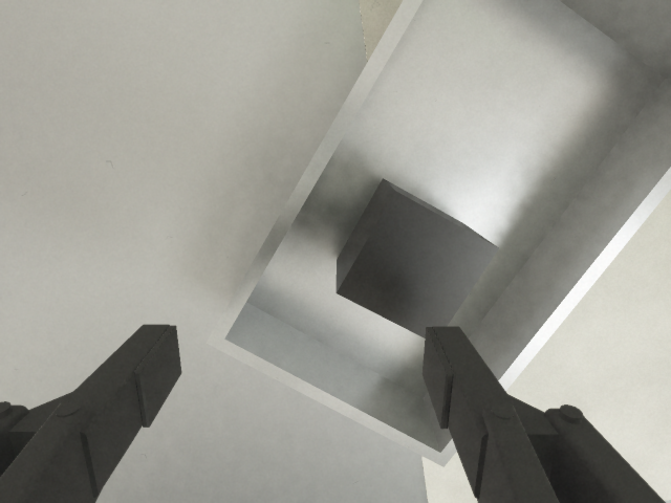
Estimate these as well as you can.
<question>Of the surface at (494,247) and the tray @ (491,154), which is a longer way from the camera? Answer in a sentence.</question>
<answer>The tray @ (491,154) is the more distant one.</answer>
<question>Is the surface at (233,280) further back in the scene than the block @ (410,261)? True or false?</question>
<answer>true</answer>
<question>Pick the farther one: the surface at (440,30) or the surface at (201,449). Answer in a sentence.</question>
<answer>The surface at (201,449) sits farther back.</answer>
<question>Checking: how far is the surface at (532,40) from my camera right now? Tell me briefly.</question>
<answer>Close to 175 mm.</answer>
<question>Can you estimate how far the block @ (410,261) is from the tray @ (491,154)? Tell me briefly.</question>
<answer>~70 mm</answer>
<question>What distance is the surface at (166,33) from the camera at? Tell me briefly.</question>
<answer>Approximately 178 mm.</answer>
